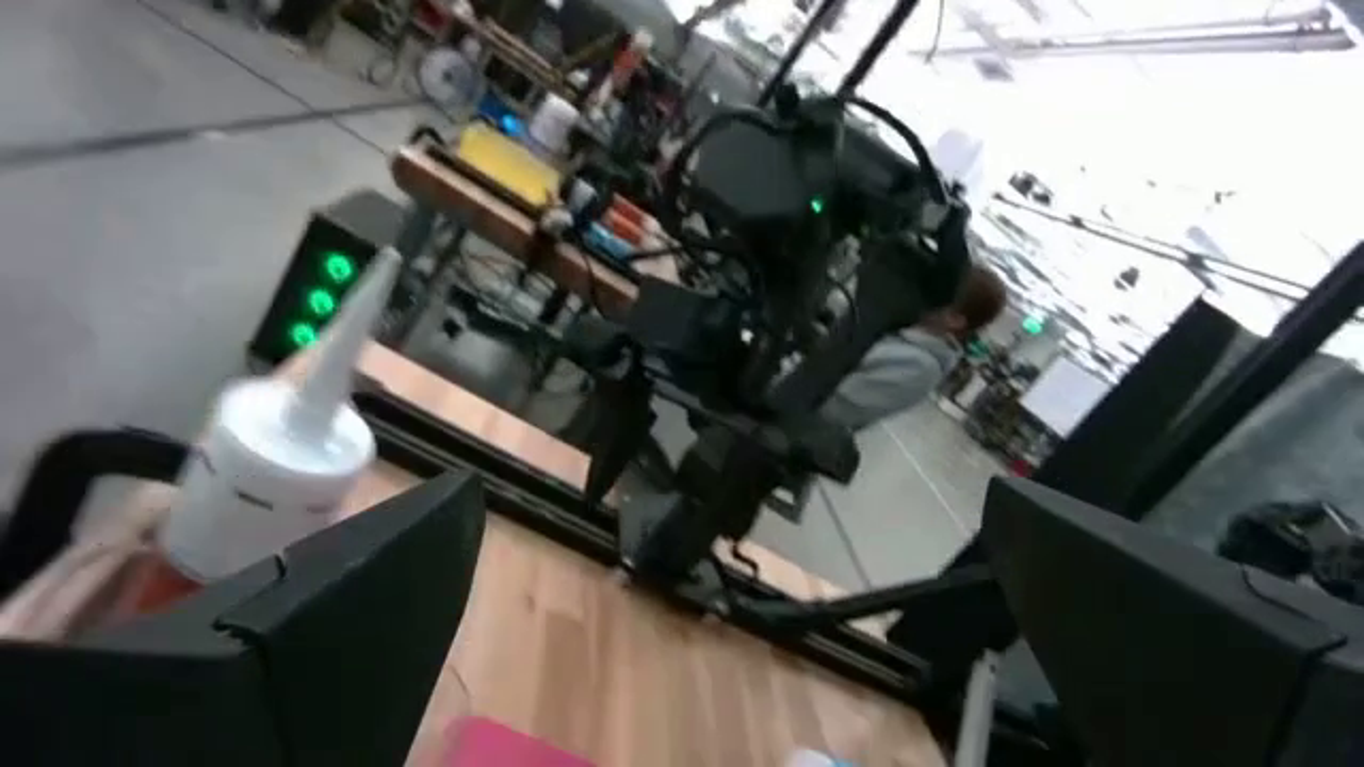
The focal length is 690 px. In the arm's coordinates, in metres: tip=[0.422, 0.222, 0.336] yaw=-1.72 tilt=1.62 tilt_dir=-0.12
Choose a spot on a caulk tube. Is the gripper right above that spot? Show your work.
Caulk tube: pixel (282, 459)
Spot straight below the gripper: below the picture
Gap right in the picture ≈ -0.102 m
Gap up in the picture ≈ 0.098 m
Picture right, in the arm's axes = (cos(yaw), sin(yaw)) = (cos(-1.72), sin(-1.72)) = (-0.149, -0.989)
Picture up, in the arm's axes = (-sin(yaw), cos(yaw)) = (0.989, -0.149)
Move = gap right · picture right + gap up · picture up = -0.102 · (-0.149, -0.989) + 0.098 · (0.989, -0.149) = (0.112, 0.086) m
New position = tip + move = (0.422, 0.222) + (0.112, 0.086) = (0.534, 0.308) m
Length of the move = √(0.112² + 0.086²) = 0.141 m
Lined up (within 0.02 m)? 0.141 ≥ 0.02, so no
